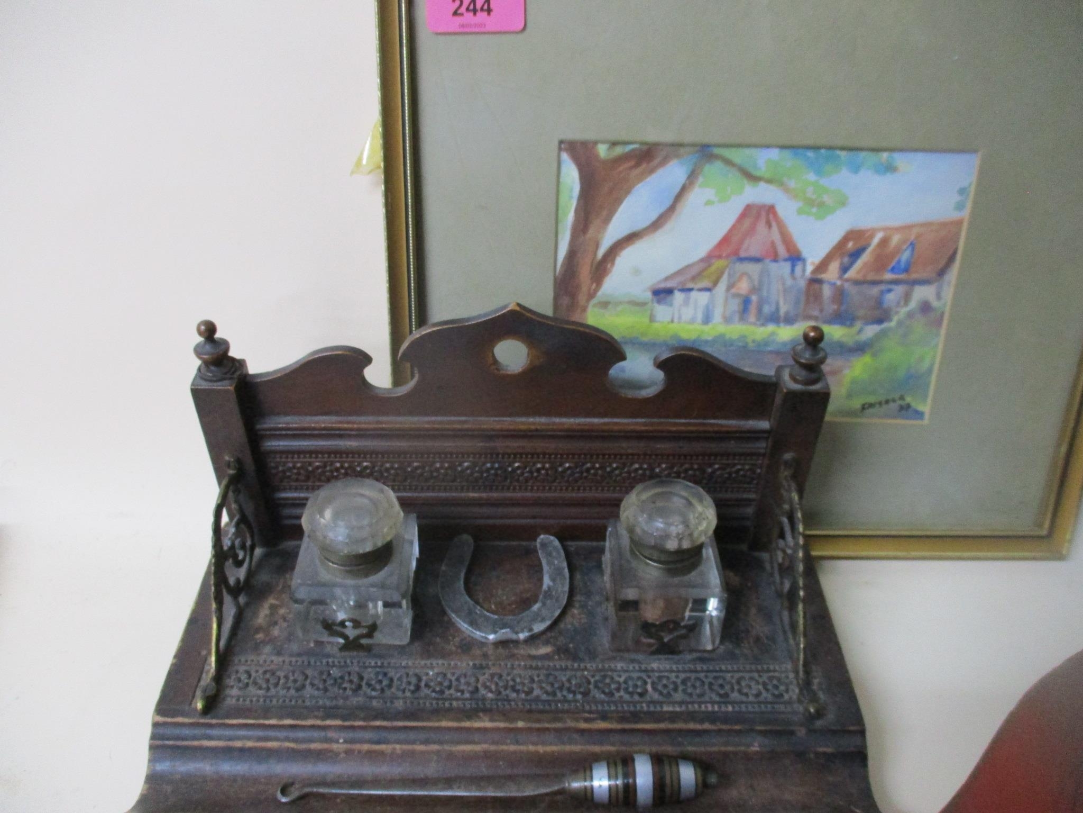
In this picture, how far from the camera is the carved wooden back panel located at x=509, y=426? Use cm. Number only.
69.5
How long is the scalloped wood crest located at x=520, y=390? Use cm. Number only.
26.7
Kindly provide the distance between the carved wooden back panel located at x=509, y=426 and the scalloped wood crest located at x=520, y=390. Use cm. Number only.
2.1
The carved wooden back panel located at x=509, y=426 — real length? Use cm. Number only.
31.7
